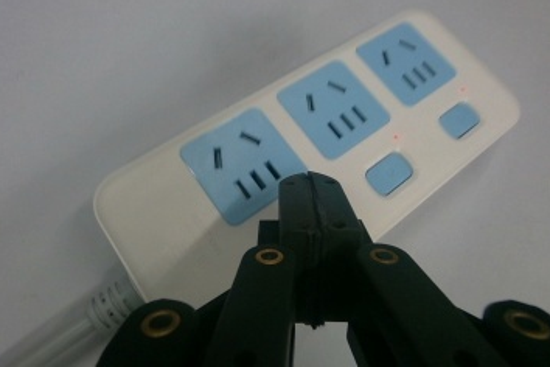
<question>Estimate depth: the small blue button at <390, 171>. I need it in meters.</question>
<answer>0.125 meters</answer>
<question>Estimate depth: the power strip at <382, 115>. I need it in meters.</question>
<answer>0.133 meters</answer>
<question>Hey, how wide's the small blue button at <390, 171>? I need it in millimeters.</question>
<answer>11 millimeters</answer>
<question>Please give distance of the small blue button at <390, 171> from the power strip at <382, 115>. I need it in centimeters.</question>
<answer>2.4 centimeters</answer>
